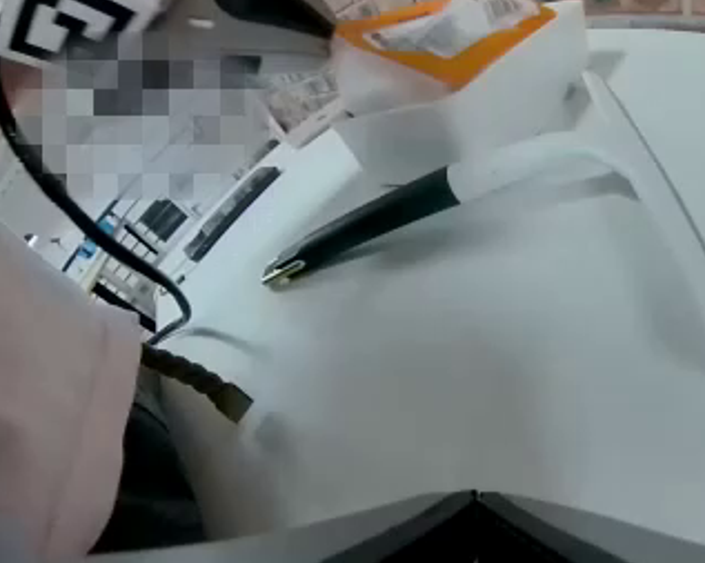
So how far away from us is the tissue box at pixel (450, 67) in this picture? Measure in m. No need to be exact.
0.17 m
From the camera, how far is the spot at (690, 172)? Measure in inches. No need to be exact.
4 in
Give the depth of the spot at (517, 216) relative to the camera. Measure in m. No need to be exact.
0.16 m
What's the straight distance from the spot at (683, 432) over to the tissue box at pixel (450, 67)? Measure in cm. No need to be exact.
20 cm
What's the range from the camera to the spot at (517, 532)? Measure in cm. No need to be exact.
6 cm
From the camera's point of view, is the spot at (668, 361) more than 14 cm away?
no
